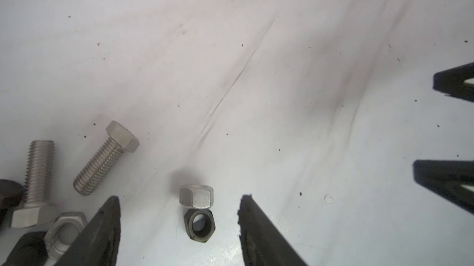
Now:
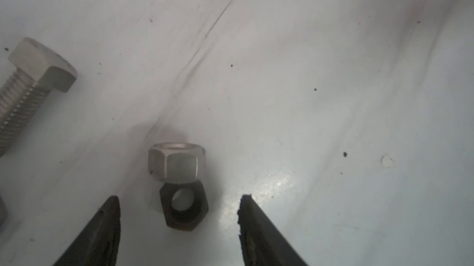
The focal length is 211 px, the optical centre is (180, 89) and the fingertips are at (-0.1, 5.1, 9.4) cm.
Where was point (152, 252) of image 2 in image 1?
[179, 259]
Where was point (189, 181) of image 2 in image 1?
[204, 208]
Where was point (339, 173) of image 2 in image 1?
[297, 207]
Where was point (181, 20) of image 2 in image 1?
[196, 105]
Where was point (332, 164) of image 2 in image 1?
[293, 200]
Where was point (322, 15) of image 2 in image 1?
[281, 101]
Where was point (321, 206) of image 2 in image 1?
[287, 230]
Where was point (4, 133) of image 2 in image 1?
[97, 177]
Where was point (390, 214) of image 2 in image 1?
[333, 237]
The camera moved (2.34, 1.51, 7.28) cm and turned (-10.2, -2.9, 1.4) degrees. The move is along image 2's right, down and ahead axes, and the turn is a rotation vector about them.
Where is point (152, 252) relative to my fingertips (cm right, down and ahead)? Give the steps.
Same point in image 1: (179, 259)
Lens distortion: small, but non-square pixels can throw off triangulation
Depth by eye ≈ 10.3 cm
Right of the camera ≈ -1.3 cm
Down from the camera ≈ 7.5 cm
From the fingertips = (right, down, depth) - fingertips = (-1.3, 7.5, 10.3) - (-0.1, 5.1, 9.4) = (-1.2, 2.4, 0.9) cm
Between the fingers? no
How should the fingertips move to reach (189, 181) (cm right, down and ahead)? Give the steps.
Same point in image 1: (204, 208)
Lens distortion: small
With the camera's turn undone = (204, 208) rotated by (10.2, 2.9, -1.4) degrees = (215, 163)
Shift in x = 215 - 189 = 26 px
Pixels from centre = 215 - 180 = 35 px
Depth = (focal length * move right - pixels from centre * move ahead) / shift = (211 * 2.34 - 35 * 7.28) / 26 = (493.74 - 254.8) / 26 = 238.94 / 26 = 9.2 cm
Right of the camera ≈ 0.4 cm
Down from the camera ≈ 3.8 cm
From the fingertips = (right, down, depth) - fingertips = (0.4, 3.8, 9.2) - (-0.1, 5.1, 9.4) = (0.5, -1.3, -0.2) cm
Between the fingers? maybe
